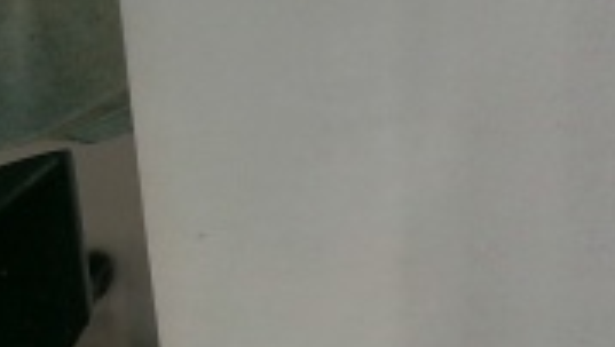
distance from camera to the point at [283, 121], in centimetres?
From where the picture was taken, the point at [283, 121] is about 25.1 centimetres away.
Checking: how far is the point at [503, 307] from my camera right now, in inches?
The point at [503, 307] sits 10.0 inches from the camera.
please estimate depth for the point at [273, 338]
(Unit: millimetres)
The distance from the camera to the point at [273, 338] is 269 millimetres.
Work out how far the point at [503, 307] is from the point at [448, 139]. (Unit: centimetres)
The direct distance between the point at [503, 307] and the point at [448, 139] works out to 6.2 centimetres.
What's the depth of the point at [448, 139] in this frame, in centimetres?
The point at [448, 139] appears at a camera distance of 24.4 centimetres.
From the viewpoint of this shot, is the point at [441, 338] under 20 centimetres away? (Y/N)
N
